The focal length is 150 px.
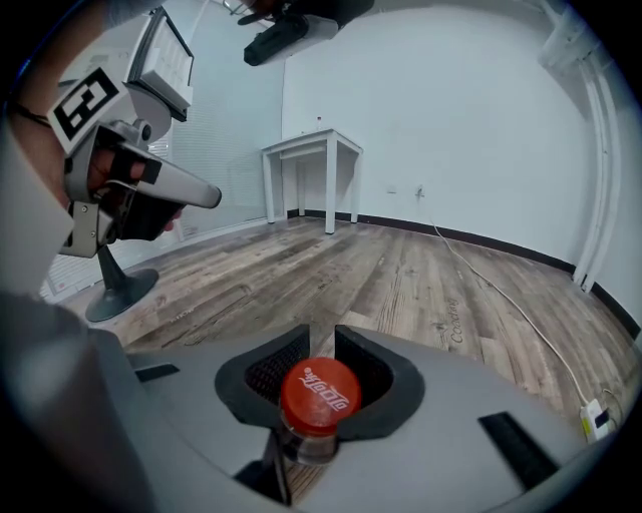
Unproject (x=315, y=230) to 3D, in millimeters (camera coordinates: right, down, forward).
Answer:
(-67, -158, 1276)

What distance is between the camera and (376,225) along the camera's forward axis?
4.822 ft

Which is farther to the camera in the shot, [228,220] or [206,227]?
[228,220]

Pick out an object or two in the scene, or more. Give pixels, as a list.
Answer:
- red cap (319, 396)

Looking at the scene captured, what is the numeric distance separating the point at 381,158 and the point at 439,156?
53.1 centimetres

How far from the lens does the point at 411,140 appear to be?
107.4 cm

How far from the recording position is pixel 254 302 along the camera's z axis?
1.448 feet

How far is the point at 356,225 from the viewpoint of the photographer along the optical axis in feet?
4.79

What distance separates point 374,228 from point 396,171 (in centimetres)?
58.5

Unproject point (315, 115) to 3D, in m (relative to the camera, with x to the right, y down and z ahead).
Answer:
(-0.091, -1.539, 1.412)

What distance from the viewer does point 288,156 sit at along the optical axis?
122.9cm

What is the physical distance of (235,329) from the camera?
336 millimetres

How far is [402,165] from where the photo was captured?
1.20 m

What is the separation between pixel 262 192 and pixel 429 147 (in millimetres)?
1671

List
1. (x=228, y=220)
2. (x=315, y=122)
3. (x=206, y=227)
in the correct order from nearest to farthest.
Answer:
(x=206, y=227) → (x=228, y=220) → (x=315, y=122)

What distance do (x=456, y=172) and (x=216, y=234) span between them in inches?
84.12

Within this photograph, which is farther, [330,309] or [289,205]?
[289,205]

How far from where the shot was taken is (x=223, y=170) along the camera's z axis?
1.09 m
